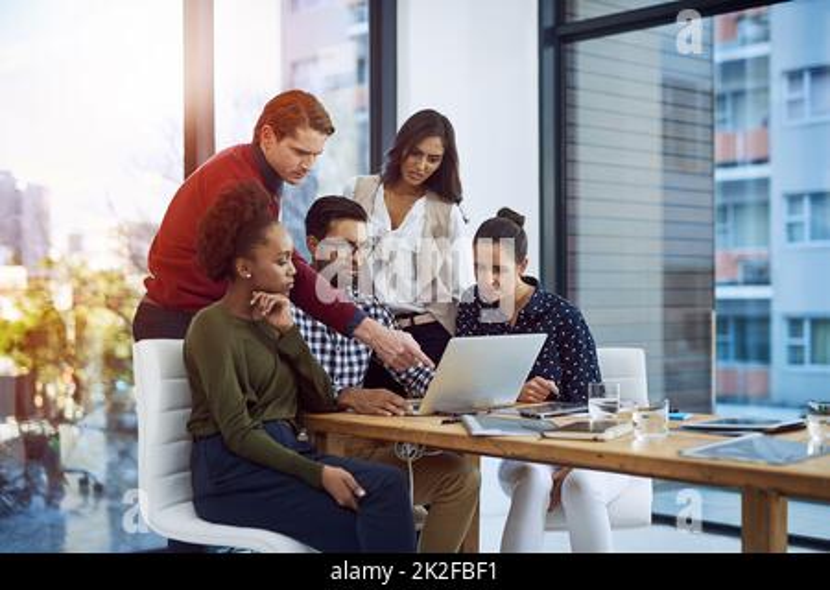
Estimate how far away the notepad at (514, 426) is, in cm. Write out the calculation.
Edges: (463, 425), (556, 425)
Actual size ≈ 17.9 cm
Apparent size = 556 − 463 = 93 px
Focal length ≈ 1090 px
Depth = focal length × actual size / apparent size = 1090 × 17.9 / 93 = 209.8 cm
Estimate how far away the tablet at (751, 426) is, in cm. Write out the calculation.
Edges: (681, 425), (805, 425)
Actual size ≈ 24.6 cm
Apparent size = 805 − 681 = 124 px
Depth = focal length × actual size / apparent size = 1090 × 24.6 / 124 = 216.2 cm
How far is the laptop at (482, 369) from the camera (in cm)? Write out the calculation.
Edges: (420, 413), (546, 334)
Actual size ≈ 32.4 cm
Apparent size = √((546 − 420)² + (413 − 334)²) = 149 px
Depth = focal length × actual size / apparent size = 1090 × 32.4 / 149 = 237.0 cm
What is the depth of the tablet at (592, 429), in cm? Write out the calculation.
Edges: (543, 431), (630, 431)
Actual size ≈ 16.2 cm
Apparent size = 630 − 543 = 87 px
Depth = focal length × actual size / apparent size = 1090 × 16.2 / 87 = 203.0 cm
